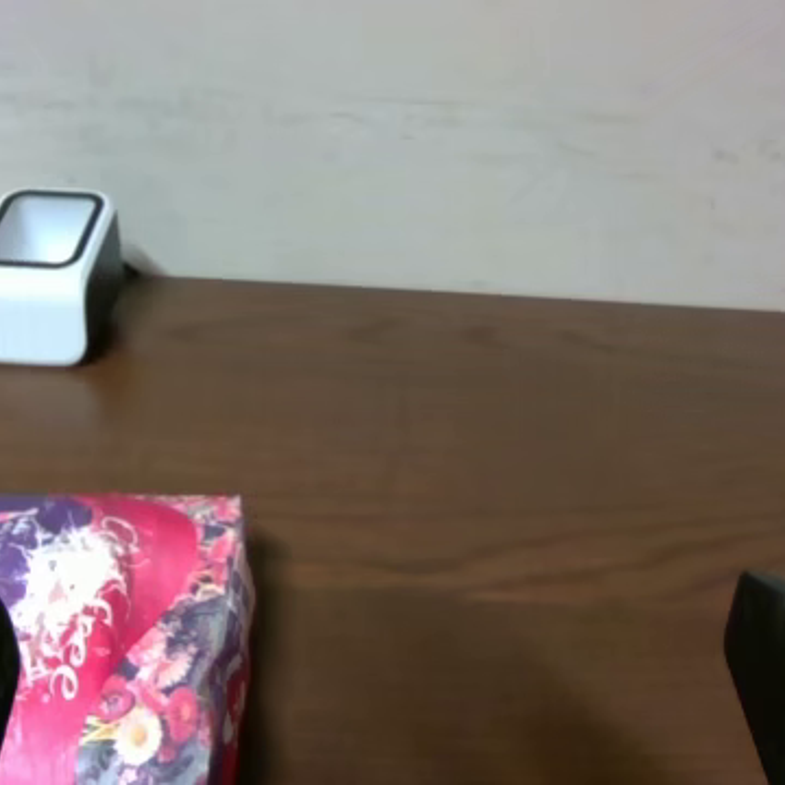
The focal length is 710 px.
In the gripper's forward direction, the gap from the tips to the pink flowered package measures 12 cm.
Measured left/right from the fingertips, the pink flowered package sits 8 cm left.
